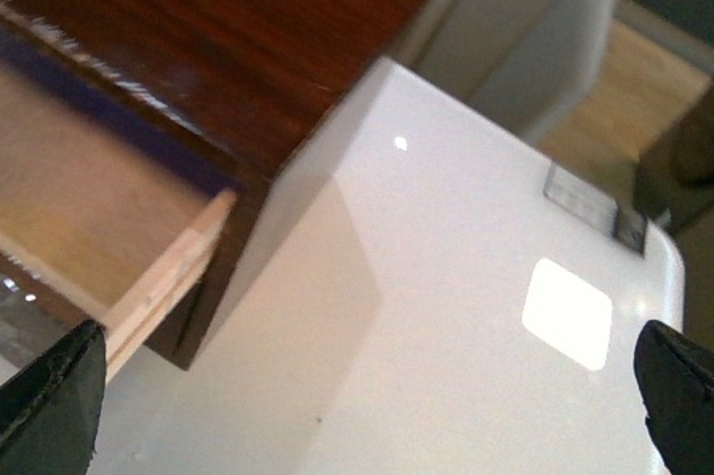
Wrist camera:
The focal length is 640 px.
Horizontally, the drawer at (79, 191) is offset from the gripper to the left.
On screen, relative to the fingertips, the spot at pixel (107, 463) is lower.
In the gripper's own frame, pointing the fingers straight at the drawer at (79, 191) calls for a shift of 5 inches left and 4 inches down.
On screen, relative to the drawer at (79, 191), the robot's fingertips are lower.
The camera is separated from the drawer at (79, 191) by 14 inches.
